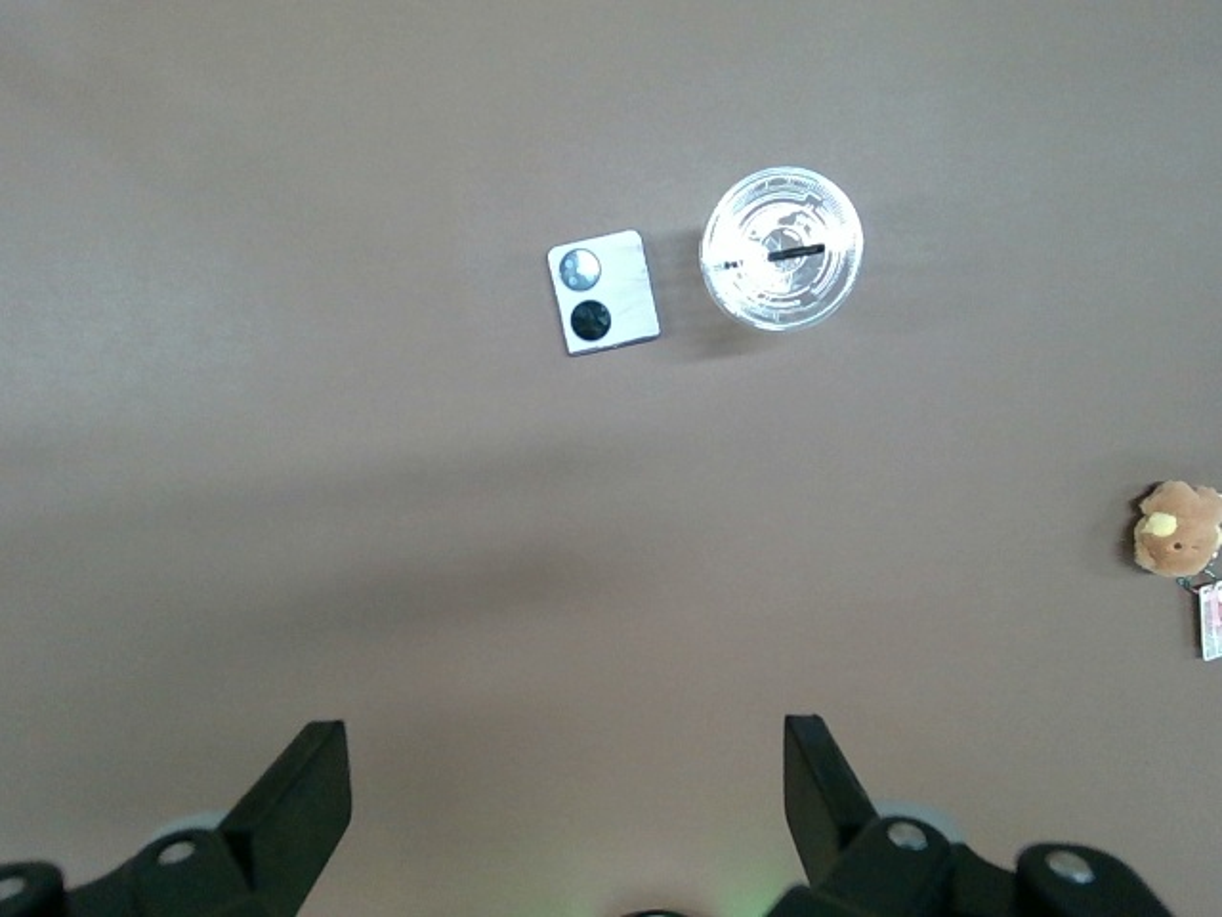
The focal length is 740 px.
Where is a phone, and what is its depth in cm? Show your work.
Pixel: (606, 295)
Edges: (592, 239), (615, 346)
Apparent span = √((615 − 592)² + (346 − 239)²) = 109 px
Real span ≈ 8.5 cm
Distance from the camera = focal length × real span ÷ apparent span = 740 × 8.5 ÷ 109 = 57.7 cm
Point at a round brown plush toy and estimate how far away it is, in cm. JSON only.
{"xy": [1175, 528], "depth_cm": 58.8}
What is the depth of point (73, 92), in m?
0.572
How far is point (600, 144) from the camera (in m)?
0.571
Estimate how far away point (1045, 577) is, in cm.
62.6
